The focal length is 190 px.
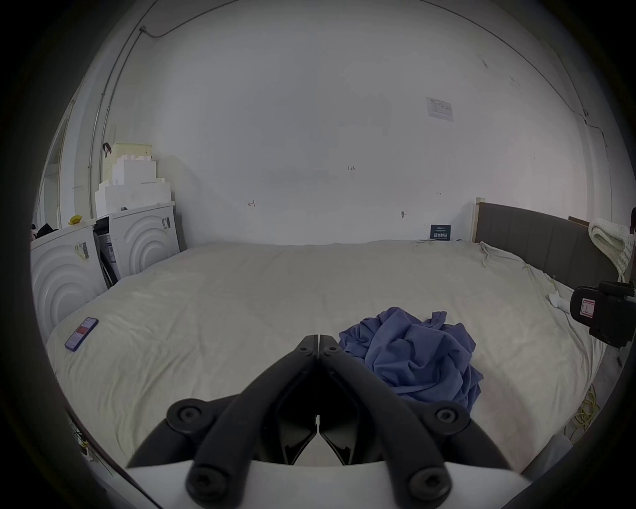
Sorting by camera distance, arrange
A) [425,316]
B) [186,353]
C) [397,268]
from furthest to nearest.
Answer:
[397,268] > [425,316] > [186,353]

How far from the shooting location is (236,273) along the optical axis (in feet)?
2.25

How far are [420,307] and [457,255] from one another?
0.58m

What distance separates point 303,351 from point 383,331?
0.23 m

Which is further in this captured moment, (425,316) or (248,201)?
(248,201)

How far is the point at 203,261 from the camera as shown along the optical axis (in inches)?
31.85

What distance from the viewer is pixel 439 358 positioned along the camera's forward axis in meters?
0.20

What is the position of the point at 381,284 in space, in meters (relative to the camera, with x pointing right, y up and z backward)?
(0.202, -0.095, -0.580)

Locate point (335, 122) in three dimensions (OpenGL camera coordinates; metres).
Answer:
(0.105, 0.811, -0.962)

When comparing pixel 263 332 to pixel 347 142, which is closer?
pixel 263 332

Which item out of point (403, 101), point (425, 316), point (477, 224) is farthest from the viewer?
point (477, 224)

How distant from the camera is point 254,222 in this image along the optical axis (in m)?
1.18

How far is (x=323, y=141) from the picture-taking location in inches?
39.58

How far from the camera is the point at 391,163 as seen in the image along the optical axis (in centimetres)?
102.5

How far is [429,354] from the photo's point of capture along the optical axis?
0.659 ft

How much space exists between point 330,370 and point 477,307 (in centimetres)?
56.3

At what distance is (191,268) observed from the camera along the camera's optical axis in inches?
28.41

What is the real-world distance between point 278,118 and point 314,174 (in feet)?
1.47

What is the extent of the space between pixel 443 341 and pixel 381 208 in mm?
1027

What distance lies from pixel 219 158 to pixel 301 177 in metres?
0.59

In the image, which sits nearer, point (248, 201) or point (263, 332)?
point (263, 332)

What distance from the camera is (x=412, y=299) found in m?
0.49

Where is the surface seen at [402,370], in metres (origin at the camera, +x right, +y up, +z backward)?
(0.111, -0.153, -0.202)
